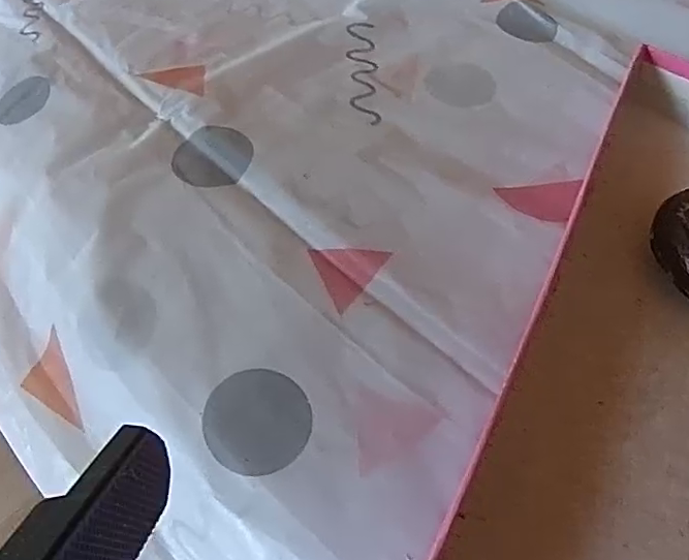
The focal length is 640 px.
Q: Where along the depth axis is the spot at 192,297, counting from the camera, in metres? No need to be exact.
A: 0.19 metres from the camera.
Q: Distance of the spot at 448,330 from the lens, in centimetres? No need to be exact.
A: Close to 18 centimetres.
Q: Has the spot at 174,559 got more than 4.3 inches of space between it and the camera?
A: yes
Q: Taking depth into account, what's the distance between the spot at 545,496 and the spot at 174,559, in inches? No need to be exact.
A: approx 4 inches
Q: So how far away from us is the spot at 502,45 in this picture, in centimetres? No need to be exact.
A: Roughly 27 centimetres.
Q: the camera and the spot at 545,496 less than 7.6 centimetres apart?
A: no
